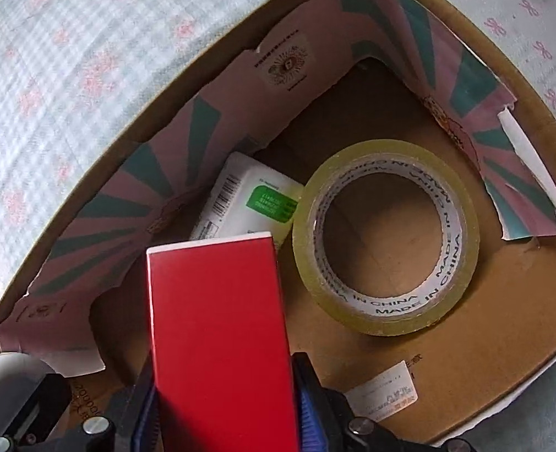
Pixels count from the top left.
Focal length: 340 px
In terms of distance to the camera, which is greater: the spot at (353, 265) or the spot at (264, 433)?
The spot at (353, 265).
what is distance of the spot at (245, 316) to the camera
Approximately 9 centimeters.
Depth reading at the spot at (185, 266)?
Approximately 9 centimeters.
